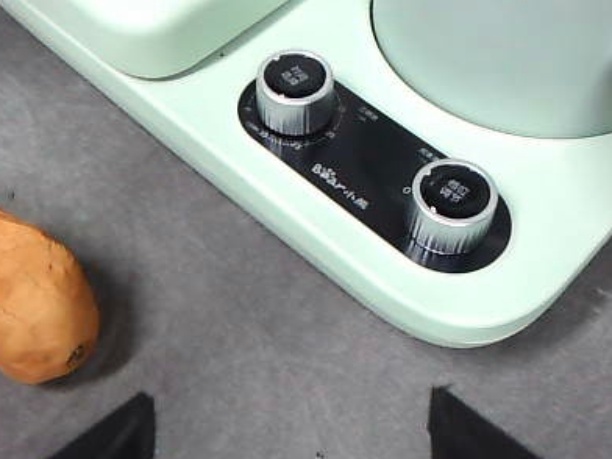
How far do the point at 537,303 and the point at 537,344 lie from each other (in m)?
0.056

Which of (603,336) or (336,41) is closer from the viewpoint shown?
(603,336)

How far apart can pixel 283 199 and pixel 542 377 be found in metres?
0.136

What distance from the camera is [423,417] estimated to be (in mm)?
294

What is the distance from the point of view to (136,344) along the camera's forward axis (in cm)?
31.0

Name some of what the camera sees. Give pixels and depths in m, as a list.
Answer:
- steamer (526, 14): 0.259 m
- potato (7, 288): 0.274 m

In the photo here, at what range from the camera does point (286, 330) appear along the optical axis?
0.315 m

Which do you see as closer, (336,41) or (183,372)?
(183,372)

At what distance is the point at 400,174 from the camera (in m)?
0.294

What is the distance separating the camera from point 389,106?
317 millimetres

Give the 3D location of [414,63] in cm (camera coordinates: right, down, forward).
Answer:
(4.7, -7.3, 31.2)

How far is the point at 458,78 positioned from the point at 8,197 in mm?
225

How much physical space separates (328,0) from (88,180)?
15.1cm

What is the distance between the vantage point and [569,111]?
29.2cm

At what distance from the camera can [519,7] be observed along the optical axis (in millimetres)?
258

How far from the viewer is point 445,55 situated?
0.294 meters

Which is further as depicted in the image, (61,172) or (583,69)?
(61,172)

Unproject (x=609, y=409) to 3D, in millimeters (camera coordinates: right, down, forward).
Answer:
(127, 76, 298)
